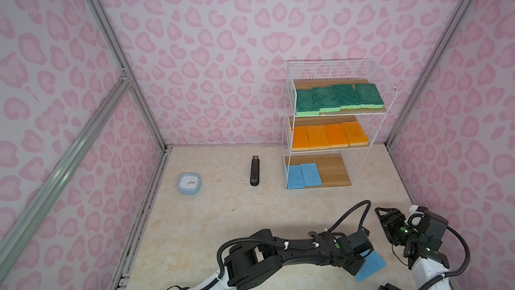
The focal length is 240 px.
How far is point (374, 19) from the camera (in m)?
0.83
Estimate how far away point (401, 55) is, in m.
0.92
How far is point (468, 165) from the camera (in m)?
0.81
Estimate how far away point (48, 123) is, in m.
0.63
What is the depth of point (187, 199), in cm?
103.3
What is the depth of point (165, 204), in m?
1.02
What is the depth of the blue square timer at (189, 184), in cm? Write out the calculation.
Actual size ≈ 10.5 cm
Edge pixels: (177, 184), (201, 184)
Size in the image = 201 - 177 = 24 px
Depth = focal length × actual size / size in the image = 240 × 10.5 / 24 = 105.0 cm
